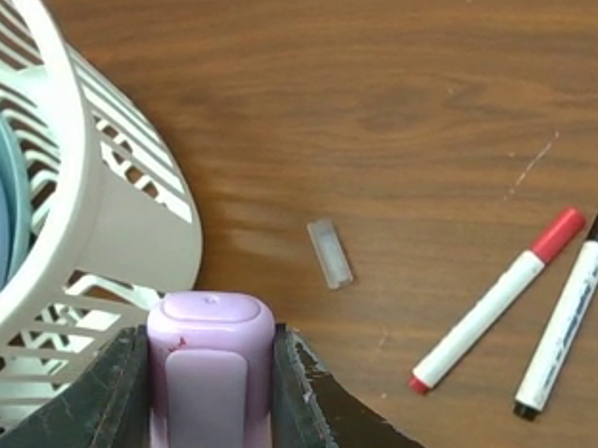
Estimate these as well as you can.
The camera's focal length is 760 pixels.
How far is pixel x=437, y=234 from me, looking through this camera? 42.7 centimetres.
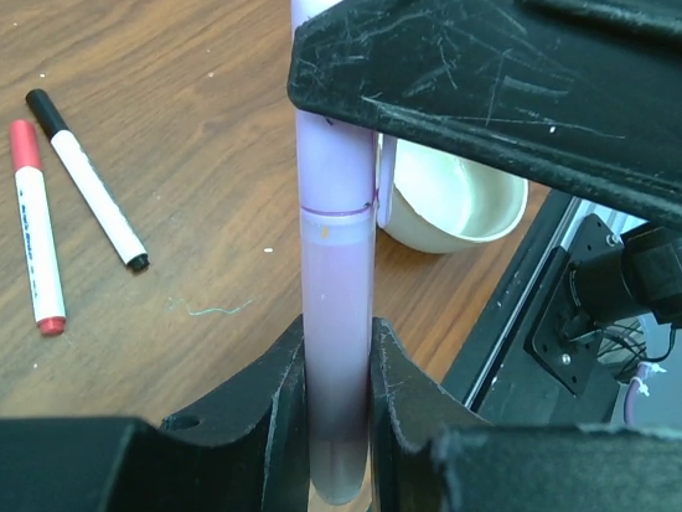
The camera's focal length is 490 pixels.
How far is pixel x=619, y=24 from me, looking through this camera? 6.1 centimetres.
